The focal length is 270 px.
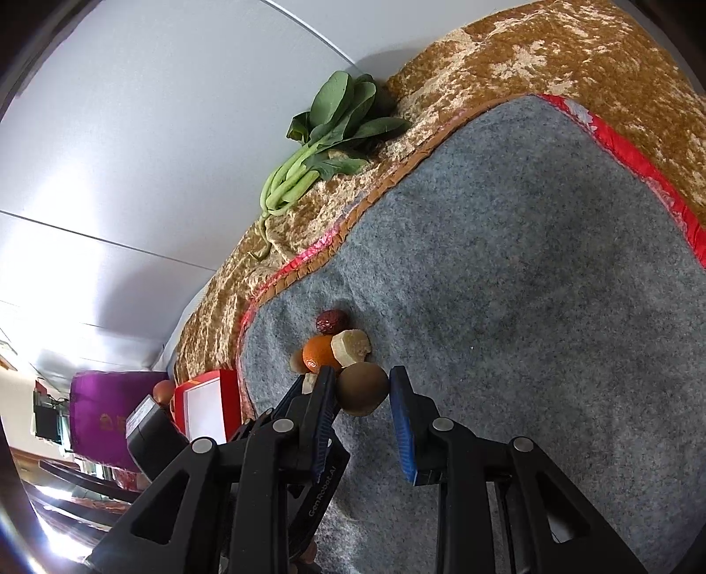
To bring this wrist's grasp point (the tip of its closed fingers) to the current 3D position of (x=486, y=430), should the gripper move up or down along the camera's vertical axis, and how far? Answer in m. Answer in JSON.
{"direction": "down", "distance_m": 0.033}

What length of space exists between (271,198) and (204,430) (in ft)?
1.264

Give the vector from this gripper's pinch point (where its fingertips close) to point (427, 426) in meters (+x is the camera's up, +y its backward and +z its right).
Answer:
(-0.004, 0.049, 0.021)

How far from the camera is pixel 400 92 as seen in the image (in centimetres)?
21.2

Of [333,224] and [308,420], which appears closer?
[308,420]

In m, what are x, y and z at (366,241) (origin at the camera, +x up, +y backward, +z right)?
(0.043, -0.187, 0.004)

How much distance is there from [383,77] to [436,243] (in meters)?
0.199

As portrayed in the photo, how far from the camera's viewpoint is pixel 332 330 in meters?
0.205

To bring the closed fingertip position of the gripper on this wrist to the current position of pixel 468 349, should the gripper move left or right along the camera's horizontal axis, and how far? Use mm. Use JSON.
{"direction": "right", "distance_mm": 61}

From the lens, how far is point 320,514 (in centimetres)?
11.3

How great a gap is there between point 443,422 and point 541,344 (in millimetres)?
79

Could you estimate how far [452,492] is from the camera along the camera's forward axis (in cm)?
5.2

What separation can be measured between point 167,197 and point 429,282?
0.335m

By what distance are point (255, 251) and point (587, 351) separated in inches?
14.37

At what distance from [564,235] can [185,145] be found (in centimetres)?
34.7

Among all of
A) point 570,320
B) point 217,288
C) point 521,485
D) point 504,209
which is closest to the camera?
point 521,485

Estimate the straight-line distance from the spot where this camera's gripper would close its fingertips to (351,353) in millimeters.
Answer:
56

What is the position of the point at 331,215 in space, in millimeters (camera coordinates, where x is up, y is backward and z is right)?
(84, -252, -28)

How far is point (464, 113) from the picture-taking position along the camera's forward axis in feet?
0.474

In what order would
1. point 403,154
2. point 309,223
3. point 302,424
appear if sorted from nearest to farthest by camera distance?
point 302,424 < point 403,154 < point 309,223

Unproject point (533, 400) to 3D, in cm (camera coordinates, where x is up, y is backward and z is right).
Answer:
(-5.0, -11.2, 8.9)

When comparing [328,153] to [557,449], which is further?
[328,153]

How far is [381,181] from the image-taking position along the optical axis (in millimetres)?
192

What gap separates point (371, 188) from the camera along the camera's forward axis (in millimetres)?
198

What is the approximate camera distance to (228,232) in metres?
0.361

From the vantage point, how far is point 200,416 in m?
0.391

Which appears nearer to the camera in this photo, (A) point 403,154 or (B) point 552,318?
(B) point 552,318
